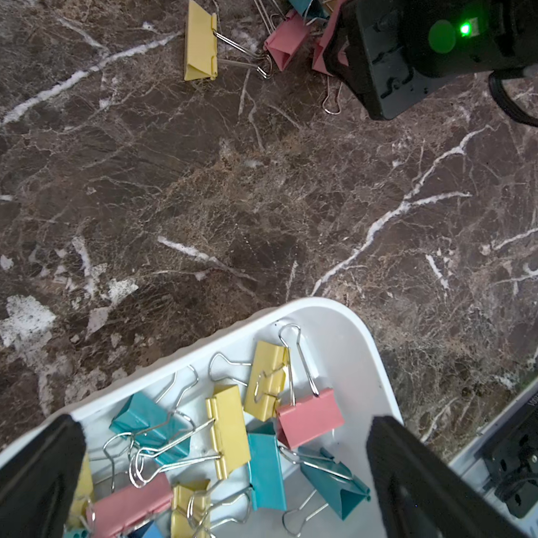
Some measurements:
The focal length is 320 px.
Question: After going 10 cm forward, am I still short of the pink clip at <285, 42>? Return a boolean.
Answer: true

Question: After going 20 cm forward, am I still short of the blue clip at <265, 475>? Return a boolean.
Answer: false

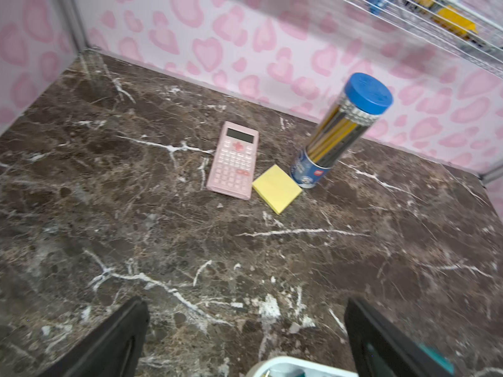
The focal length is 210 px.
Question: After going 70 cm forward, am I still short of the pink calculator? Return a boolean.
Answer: false

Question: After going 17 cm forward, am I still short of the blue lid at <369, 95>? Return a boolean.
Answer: true

